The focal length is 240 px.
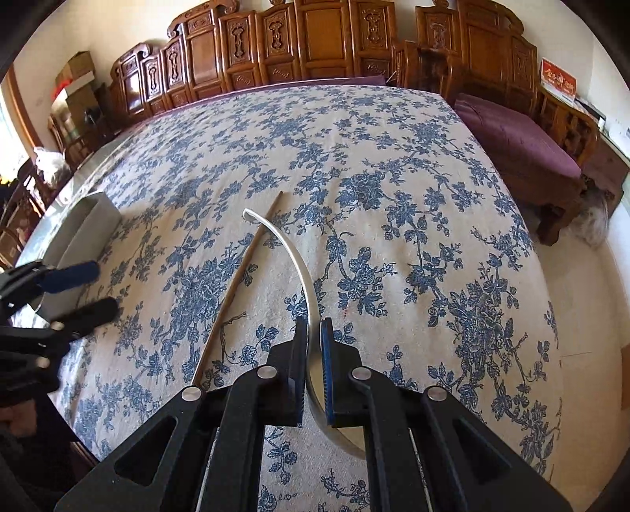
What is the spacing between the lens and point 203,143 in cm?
37.4

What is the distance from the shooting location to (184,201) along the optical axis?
0.27m

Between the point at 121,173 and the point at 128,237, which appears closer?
the point at 128,237

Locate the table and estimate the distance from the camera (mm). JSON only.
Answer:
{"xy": [394, 177], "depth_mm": 248}

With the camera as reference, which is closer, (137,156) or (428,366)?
(428,366)

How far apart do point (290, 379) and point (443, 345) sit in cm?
12.0

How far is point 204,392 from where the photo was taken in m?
0.07

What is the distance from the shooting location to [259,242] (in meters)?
0.22

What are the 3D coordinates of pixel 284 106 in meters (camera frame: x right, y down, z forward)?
(-0.060, -0.328, 0.422)

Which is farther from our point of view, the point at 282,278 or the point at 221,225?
the point at 221,225

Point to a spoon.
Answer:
[293, 254]

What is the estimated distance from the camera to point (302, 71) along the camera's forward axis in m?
0.93

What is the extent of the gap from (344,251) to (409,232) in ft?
0.21

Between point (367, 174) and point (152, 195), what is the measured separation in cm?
31.1

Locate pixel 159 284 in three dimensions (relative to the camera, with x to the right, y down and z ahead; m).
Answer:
(-0.151, 0.018, 0.203)

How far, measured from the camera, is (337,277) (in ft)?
0.61

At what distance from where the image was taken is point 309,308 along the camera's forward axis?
0.447 feet

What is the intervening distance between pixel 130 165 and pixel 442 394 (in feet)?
2.12

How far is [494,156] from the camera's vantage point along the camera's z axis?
21.28 inches
